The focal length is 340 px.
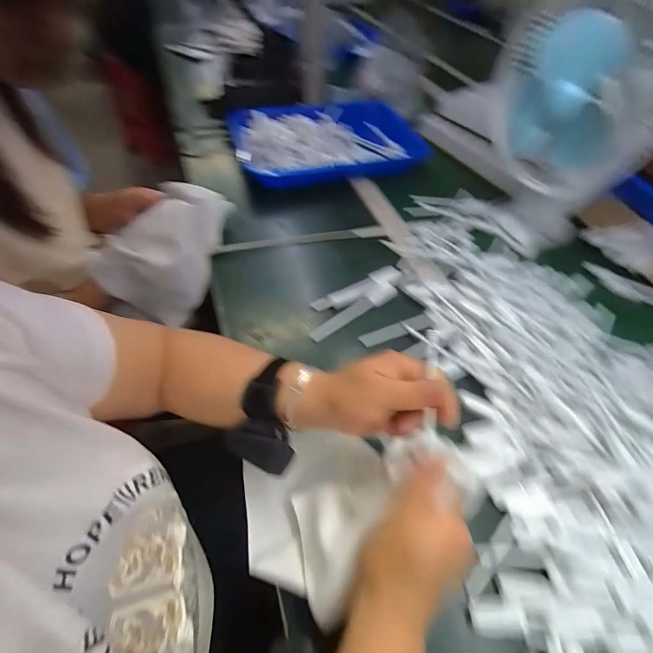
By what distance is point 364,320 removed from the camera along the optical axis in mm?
464

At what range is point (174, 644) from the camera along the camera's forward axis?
246 millimetres

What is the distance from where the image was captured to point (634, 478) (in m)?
0.314

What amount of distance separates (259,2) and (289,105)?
1608mm

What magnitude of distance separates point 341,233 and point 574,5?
373mm

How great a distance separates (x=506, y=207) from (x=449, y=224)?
0.116 m

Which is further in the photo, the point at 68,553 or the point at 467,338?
the point at 467,338

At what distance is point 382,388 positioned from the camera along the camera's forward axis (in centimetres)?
26.7

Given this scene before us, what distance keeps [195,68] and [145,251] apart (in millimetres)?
1049

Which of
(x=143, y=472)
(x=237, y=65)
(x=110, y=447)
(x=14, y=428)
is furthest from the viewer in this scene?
(x=237, y=65)

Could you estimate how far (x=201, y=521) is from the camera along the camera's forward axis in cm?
47.3

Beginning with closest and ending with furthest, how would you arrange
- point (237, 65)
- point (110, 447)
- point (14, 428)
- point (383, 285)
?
point (14, 428)
point (110, 447)
point (383, 285)
point (237, 65)

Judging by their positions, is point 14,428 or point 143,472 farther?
point 143,472

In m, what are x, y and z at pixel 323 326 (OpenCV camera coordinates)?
(-0.004, 0.000, 0.452)

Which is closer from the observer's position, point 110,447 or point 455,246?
point 110,447

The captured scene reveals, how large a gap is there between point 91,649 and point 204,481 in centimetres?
30.3

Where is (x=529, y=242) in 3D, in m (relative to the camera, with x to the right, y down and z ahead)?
(0.354, -0.147, 0.597)

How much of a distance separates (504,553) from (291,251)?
1.507 feet

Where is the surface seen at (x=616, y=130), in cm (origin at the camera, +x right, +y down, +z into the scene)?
(37.5, -25.4, 44.4)

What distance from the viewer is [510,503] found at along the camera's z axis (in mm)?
330

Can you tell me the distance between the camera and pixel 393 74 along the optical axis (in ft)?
2.746

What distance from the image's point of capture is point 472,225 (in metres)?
0.589

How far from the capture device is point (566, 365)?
1.291 ft
